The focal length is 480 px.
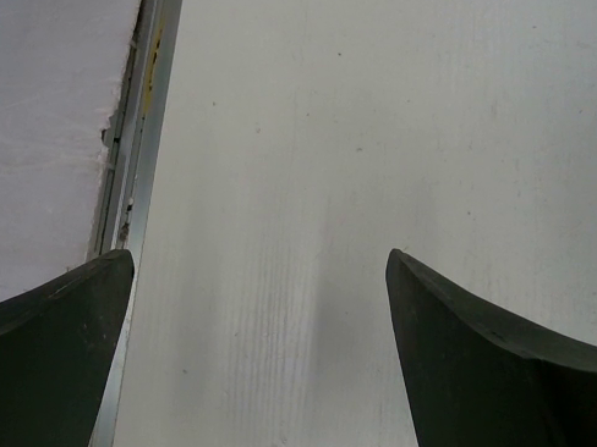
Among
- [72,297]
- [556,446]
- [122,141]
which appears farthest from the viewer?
[122,141]

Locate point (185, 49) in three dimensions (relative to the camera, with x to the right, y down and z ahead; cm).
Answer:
(-7.9, -12.2, 32.9)

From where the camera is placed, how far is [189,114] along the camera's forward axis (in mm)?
318

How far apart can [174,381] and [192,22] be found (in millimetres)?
242

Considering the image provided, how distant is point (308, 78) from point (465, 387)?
0.246 metres

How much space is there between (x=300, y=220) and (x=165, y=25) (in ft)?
0.595

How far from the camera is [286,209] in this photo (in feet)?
0.952

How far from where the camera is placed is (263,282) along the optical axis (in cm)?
28.4

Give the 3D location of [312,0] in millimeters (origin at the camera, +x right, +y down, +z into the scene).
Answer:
(9, -148, 314)

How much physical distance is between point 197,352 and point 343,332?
8.8 centimetres

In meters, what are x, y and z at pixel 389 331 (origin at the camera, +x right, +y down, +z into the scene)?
(0.049, 0.059, 0.264)

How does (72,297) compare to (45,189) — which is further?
(45,189)

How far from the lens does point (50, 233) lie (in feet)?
1.050

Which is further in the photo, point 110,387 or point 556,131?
point 110,387

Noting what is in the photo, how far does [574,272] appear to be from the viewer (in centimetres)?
25.0

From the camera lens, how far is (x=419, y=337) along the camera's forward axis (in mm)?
121

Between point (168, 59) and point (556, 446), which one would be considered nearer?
point (556, 446)

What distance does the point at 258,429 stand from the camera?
10.57 inches

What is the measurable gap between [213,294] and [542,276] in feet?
0.598

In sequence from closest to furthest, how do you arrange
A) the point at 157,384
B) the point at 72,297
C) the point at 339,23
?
the point at 72,297
the point at 157,384
the point at 339,23

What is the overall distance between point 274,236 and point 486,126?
0.450 ft

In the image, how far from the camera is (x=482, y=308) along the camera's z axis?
3.99 inches

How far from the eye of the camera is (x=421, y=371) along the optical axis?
119mm
